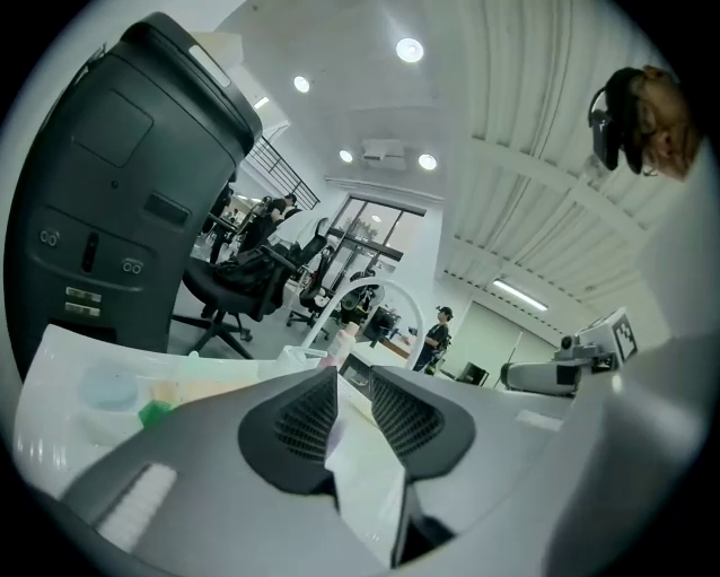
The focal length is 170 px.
Operator: Estimate the camera's range to the point at (x=247, y=331).
A. 0.3 meters B. 1.2 meters C. 0.6 meters D. 0.2 meters
Robot: B.
Operator: What depth does the camera see the cup at (x=334, y=344) at?
A. 0.3 meters B. 0.5 meters
Robot: B.
Operator: Which of these is closer to the viewer: the point at (x=353, y=189) or the point at (x=303, y=360)?
A. the point at (x=353, y=189) B. the point at (x=303, y=360)
Robot: B.
Operator: Checking: how far is the point at (x=369, y=178) from my camera right now?
A. 5.6 meters B. 10.8 meters
Robot: A.
